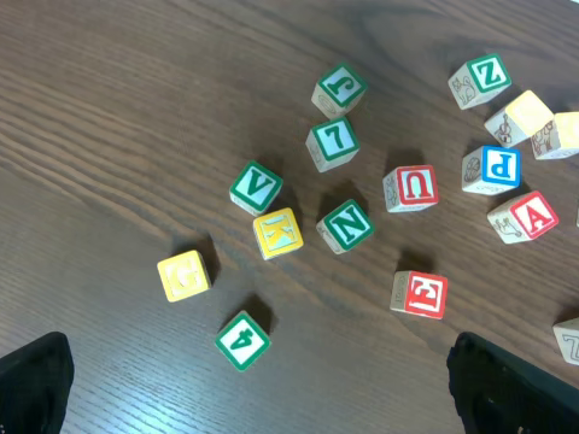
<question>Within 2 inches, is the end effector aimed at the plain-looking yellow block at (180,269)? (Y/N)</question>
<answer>N</answer>
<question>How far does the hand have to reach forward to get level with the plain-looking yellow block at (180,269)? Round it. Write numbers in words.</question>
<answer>seven inches</answer>
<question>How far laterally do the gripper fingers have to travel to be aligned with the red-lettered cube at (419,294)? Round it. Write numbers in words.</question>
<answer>right: five inches</answer>
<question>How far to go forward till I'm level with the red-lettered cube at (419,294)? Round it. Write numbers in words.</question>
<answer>six inches</answer>
